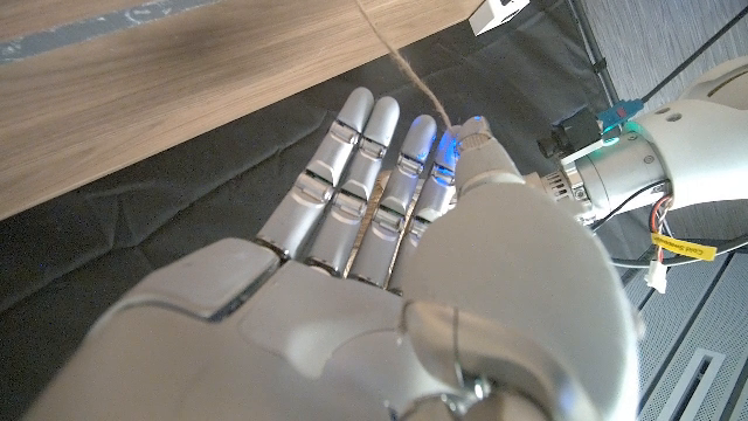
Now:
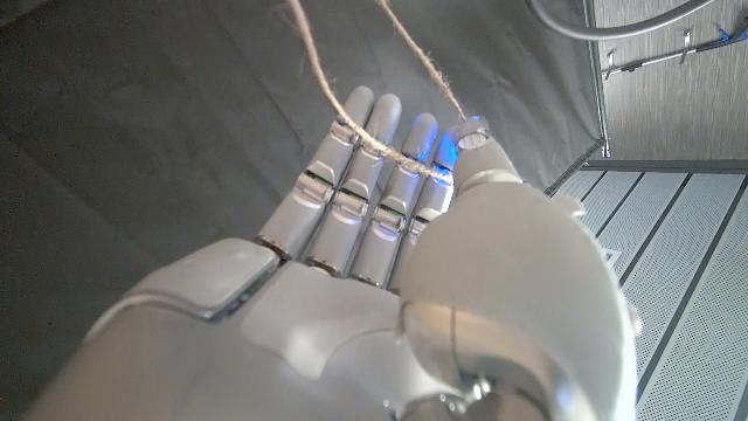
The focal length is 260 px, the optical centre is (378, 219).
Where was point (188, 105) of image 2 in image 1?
hidden
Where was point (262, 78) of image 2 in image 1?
hidden
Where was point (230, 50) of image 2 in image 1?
hidden
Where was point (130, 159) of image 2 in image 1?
hidden
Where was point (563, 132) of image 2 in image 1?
[617, 231]
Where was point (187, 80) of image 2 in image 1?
hidden
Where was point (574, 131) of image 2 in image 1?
[629, 229]
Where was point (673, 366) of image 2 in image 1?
out of view
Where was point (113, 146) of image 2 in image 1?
hidden
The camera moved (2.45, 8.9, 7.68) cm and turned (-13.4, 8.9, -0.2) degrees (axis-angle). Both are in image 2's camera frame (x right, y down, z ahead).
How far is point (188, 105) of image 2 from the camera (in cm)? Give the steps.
Same point in image 1: hidden, so can't triangulate
Estimated depth: about 38.2 cm
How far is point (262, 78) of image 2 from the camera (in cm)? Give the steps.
Same point in image 1: hidden, so can't triangulate
Estimated depth: about 41.6 cm
